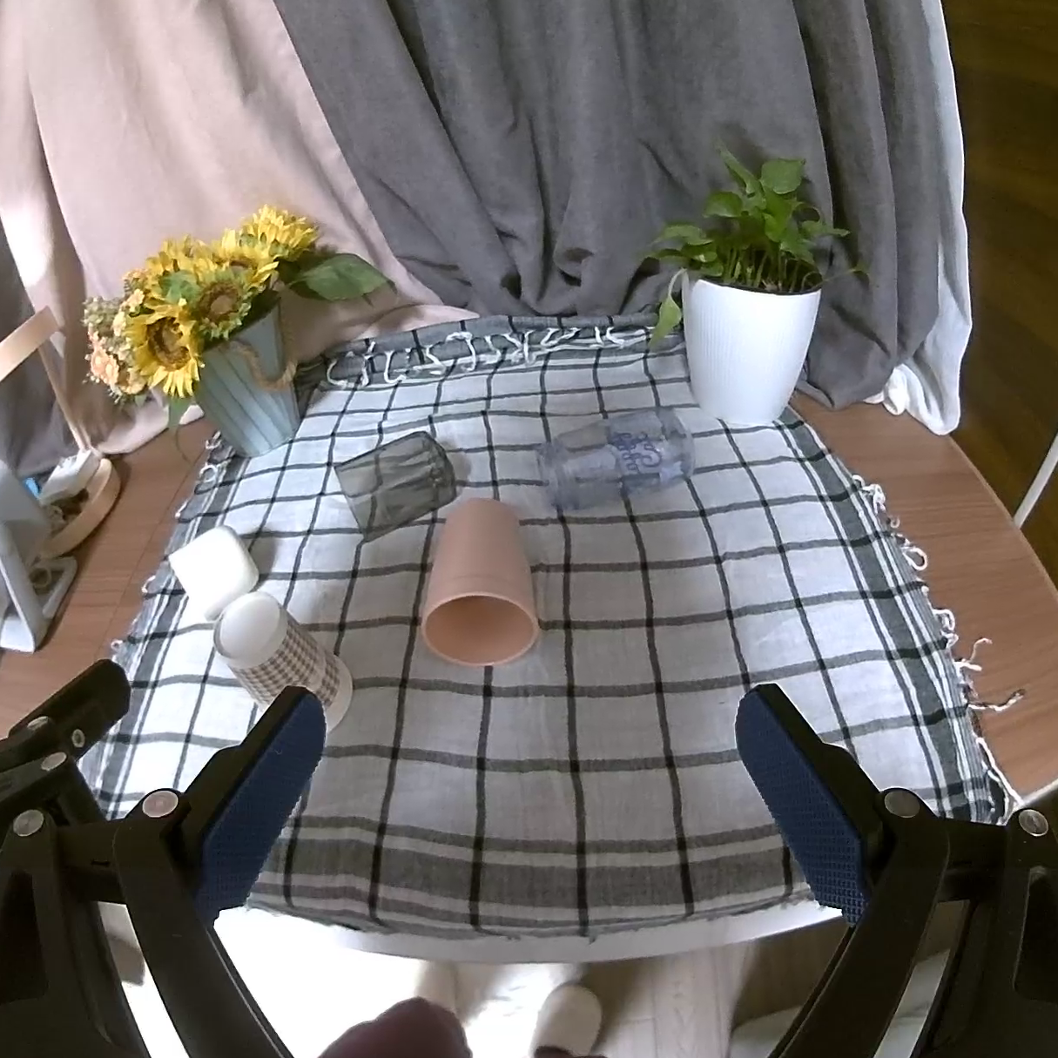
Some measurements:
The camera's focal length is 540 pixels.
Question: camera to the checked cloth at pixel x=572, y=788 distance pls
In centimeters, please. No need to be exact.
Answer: 30 centimeters

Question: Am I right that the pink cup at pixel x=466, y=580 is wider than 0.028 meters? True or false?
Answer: True

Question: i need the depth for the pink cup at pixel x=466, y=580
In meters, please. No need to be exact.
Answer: 0.33 meters

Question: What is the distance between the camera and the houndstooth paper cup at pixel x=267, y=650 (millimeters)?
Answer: 291 millimeters

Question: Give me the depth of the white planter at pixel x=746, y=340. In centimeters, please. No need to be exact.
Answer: 45 centimeters

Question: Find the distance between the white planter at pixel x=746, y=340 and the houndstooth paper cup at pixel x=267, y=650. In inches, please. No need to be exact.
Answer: 18 inches

